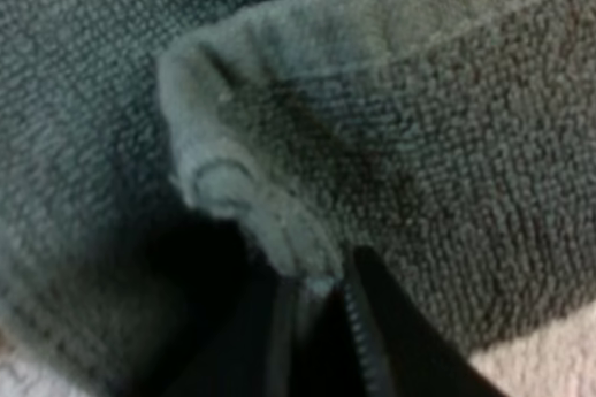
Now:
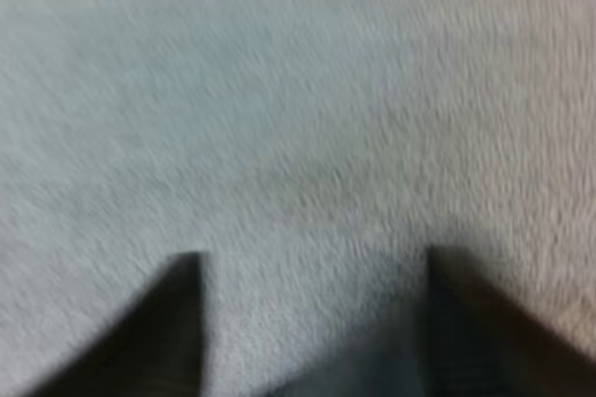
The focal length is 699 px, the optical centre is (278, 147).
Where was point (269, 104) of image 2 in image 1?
out of view
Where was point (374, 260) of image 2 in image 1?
out of view
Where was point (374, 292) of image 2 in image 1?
out of view
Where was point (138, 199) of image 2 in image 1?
out of view
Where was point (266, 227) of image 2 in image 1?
out of view
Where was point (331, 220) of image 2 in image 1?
out of view
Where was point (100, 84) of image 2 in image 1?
out of view
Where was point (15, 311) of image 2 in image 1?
out of view
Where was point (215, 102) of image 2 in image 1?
out of view
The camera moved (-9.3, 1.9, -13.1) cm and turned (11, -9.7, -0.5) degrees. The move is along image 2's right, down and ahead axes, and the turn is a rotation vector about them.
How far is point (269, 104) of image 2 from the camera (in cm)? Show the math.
Same point in image 1: out of view, so can't triangulate
Depth ≈ 29.0 cm
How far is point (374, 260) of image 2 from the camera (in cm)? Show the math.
Same point in image 1: out of view, so can't triangulate
Depth ≈ 26.5 cm
